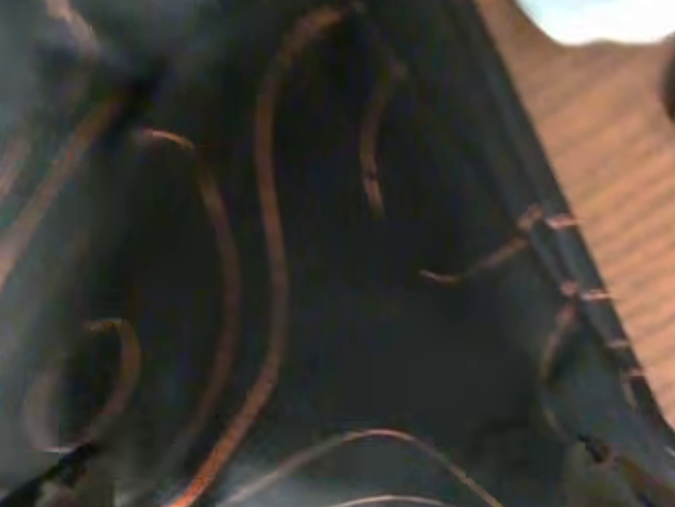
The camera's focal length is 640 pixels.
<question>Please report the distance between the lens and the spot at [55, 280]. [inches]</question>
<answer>5 inches.</answer>
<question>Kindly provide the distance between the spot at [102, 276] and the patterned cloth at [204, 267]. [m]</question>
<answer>approx 0.02 metres</answer>
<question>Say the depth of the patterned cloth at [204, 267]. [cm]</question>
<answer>The depth is 12 centimetres.</answer>
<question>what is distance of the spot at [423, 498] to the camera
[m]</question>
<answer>Its depth is about 0.12 metres.</answer>
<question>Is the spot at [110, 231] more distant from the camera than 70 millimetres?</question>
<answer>Yes</answer>
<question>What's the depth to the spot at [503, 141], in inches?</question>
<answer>Somewhere near 5 inches.</answer>
